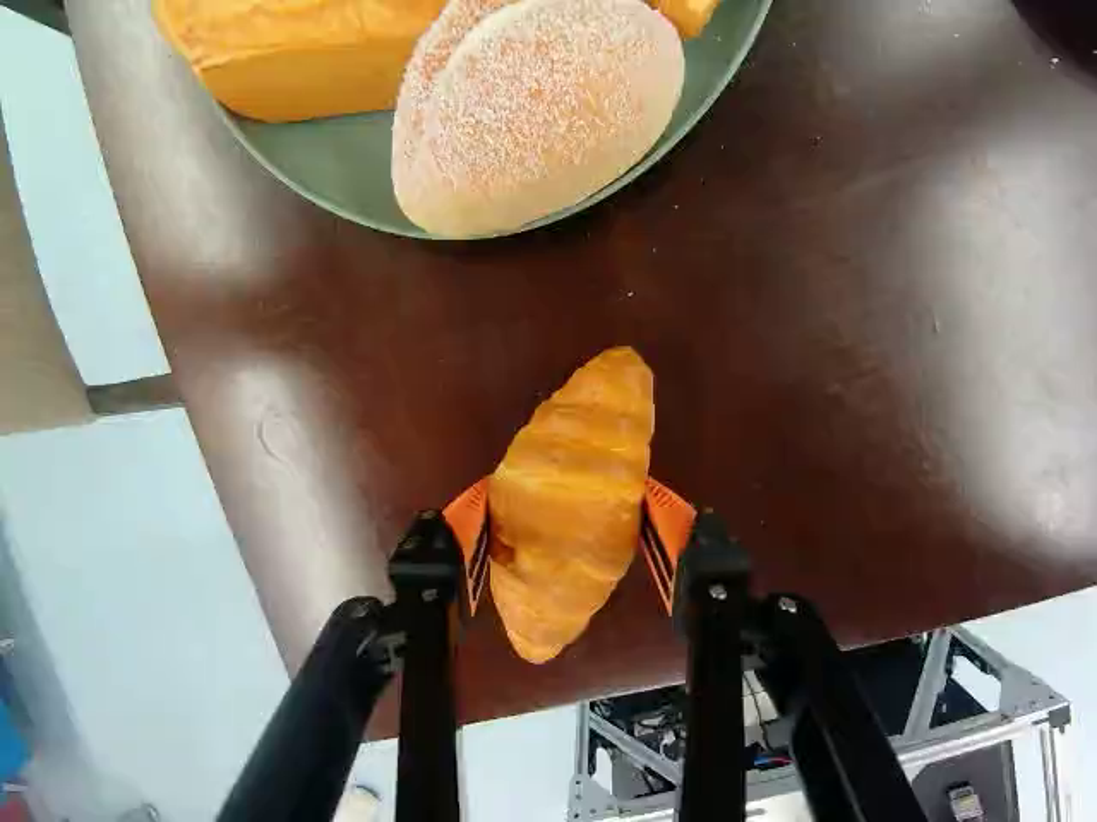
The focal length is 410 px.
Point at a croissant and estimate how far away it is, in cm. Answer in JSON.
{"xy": [566, 488], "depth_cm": 15.1}
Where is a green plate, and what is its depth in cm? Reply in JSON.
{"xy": [333, 161], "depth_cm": 17.7}
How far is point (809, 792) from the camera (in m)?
0.092
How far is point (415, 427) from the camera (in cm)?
19.9
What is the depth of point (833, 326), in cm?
17.6
